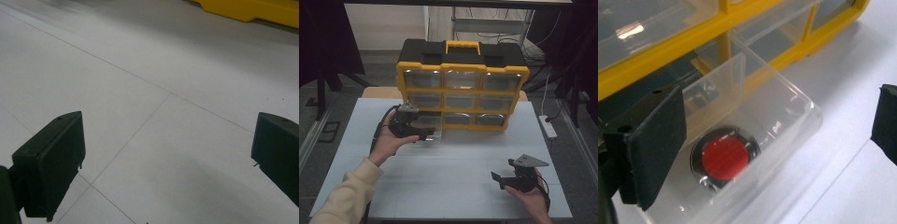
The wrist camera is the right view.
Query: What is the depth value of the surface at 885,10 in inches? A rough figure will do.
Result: The surface at 885,10 sits about 15 inches away.
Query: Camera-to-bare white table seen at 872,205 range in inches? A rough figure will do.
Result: Close to 9 inches.
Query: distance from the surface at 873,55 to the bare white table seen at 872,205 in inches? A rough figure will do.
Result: My estimate is 8 inches.
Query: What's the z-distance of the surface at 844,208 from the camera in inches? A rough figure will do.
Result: I'd say 9 inches.
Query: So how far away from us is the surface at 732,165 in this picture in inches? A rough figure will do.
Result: I'd estimate 8 inches.
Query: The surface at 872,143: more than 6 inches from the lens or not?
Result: yes
